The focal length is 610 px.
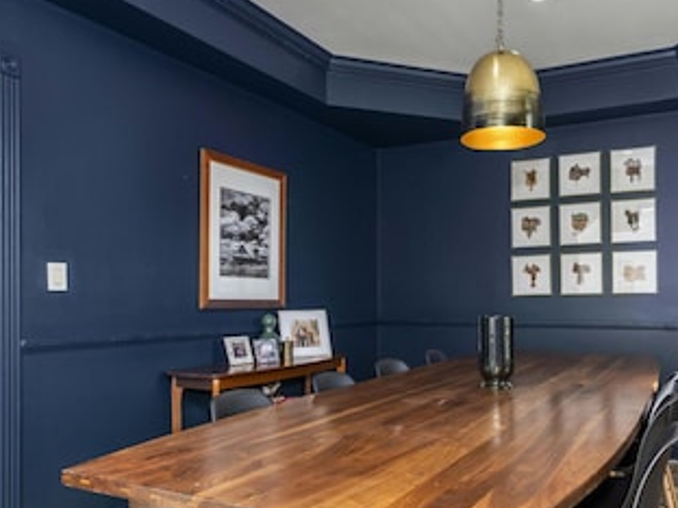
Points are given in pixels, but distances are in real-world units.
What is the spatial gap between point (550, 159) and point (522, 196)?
356 mm

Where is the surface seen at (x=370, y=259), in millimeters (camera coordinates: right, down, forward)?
(312, 62, 5411)

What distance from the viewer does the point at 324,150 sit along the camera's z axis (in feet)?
16.2

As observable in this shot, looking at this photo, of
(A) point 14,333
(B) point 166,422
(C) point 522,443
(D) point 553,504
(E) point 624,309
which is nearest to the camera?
(D) point 553,504

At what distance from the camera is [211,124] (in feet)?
12.9

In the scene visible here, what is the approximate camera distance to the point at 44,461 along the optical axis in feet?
9.65

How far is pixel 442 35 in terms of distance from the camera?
154 inches

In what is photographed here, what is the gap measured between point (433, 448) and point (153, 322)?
2299 mm

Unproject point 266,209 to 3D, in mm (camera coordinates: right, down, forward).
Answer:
(-447, -280, 4274)

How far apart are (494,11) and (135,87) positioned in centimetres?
199

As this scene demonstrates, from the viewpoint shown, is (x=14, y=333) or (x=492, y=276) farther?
(x=492, y=276)

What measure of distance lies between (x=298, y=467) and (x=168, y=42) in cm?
271

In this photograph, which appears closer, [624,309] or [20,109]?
[20,109]

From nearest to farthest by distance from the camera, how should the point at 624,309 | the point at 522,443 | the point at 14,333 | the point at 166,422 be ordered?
the point at 522,443
the point at 14,333
the point at 166,422
the point at 624,309

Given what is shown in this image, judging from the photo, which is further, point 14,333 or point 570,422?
point 14,333

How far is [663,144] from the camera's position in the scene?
4201 millimetres

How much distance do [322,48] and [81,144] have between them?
5.77 feet

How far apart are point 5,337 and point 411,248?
10.6 feet

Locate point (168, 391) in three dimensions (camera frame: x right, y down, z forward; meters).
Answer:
(-0.91, 0.78, 3.53)

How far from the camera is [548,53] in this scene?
4.08 metres

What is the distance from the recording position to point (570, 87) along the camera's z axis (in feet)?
14.1

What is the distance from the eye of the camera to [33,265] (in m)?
2.98

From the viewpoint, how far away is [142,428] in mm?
3393
